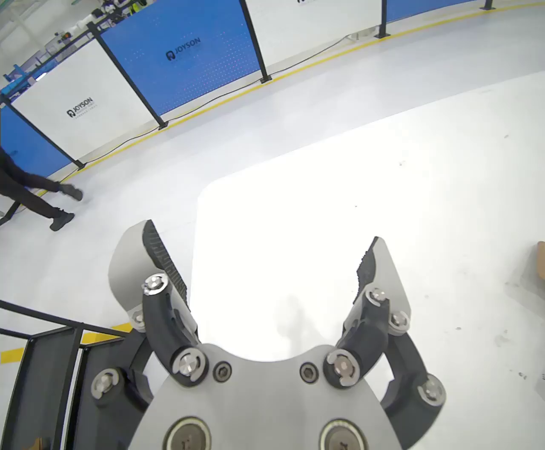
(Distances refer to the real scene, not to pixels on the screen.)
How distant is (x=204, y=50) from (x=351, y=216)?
2576 millimetres

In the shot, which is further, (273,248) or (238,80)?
(238,80)

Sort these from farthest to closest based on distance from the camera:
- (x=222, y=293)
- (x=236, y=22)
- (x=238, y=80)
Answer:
(x=238, y=80) → (x=236, y=22) → (x=222, y=293)

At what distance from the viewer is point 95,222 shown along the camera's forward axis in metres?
1.80

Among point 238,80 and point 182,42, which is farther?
point 238,80

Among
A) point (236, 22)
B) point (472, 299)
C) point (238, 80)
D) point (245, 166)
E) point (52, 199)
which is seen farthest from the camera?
point (52, 199)

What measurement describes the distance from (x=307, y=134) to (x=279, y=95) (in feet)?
2.56

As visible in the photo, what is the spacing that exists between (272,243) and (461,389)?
0.866 feet

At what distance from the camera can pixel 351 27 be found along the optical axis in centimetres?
201.0

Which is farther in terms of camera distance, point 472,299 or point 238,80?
point 238,80

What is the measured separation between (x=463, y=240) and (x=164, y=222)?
1.60m

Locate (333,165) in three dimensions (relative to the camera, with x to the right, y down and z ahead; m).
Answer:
(0.127, -0.120, 0.376)

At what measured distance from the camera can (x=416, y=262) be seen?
24.4 cm

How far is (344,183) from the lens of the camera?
1.135 feet

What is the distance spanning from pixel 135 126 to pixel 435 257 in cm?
319.6

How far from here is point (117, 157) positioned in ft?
8.00

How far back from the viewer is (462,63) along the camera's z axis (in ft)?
4.75

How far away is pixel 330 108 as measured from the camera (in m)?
1.59

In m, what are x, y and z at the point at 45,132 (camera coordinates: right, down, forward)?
(-2.750, -1.229, 2.320)

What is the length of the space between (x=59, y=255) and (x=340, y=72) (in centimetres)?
305.9

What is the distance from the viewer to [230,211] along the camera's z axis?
1.279 feet

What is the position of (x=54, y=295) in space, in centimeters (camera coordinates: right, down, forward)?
(-158.0, 48.6, 142.0)

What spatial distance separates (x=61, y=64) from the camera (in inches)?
73.85
